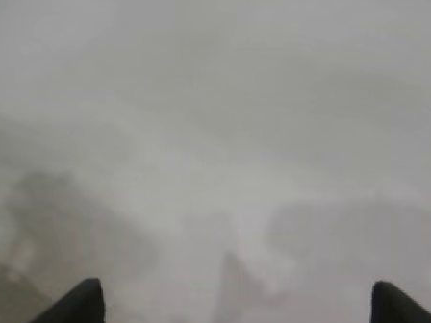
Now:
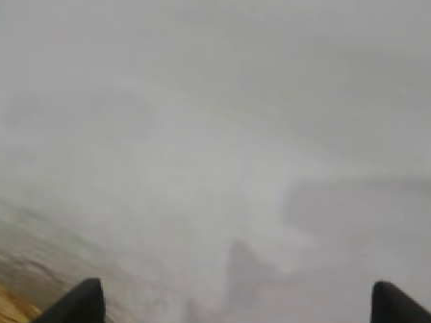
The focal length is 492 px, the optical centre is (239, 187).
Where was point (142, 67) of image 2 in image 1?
[112, 108]
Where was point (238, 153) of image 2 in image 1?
[206, 190]
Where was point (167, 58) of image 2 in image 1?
[136, 98]
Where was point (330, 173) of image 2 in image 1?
[296, 208]
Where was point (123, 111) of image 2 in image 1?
[93, 151]
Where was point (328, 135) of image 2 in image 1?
[293, 171]
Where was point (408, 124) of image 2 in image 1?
[368, 160]
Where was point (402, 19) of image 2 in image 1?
[360, 61]
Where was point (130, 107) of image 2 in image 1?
[100, 146]
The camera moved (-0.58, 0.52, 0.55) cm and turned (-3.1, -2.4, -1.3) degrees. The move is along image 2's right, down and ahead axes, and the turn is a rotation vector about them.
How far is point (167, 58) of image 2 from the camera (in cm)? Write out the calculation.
Match in image 1: (136, 98)
Lens distortion: small
With the camera's turn undone = (136, 98) rotated by (3.1, 2.4, 1.3) degrees = (159, 69)
Shift in y = 69 − 58 = 11 px
Pixels from centre = 69 − 187 = -118 px
Depth = (focal length × move down − pixels from centre × move ahead) / shift = (492 × 0.52 − (-118) × 0.55) / 11 = (255.84 − (-64.9)) / 11 = 320.74 / 11 = 29.2 cm
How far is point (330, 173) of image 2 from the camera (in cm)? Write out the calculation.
Match in image 1: (296, 208)
Lens distortion: small
With the camera's turn undone = (296, 208) rotated by (3.1, 2.4, 1.3) degrees = (317, 183)
Shift in x = 317 − 330 = -13 px
Pixels from centre = 317 − 239 = 78 px
Depth = (focal length × move right − pixels from centre × move ahead) / shift = (492 × (-0.58) − 78 × 0.55) / (-13) = (-285.36 − 42.9) / (-13) = -328.26 / (-13) = 25.3 cm
